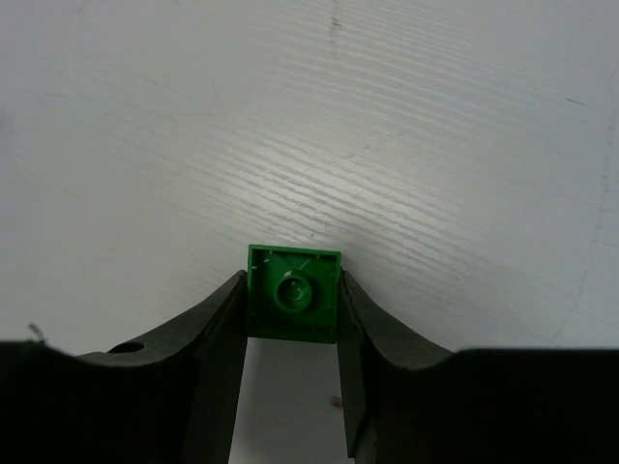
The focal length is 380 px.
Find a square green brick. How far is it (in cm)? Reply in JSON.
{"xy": [293, 282], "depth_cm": 13.7}
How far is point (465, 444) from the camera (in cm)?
3.5
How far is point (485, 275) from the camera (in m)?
0.155
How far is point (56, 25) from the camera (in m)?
0.176
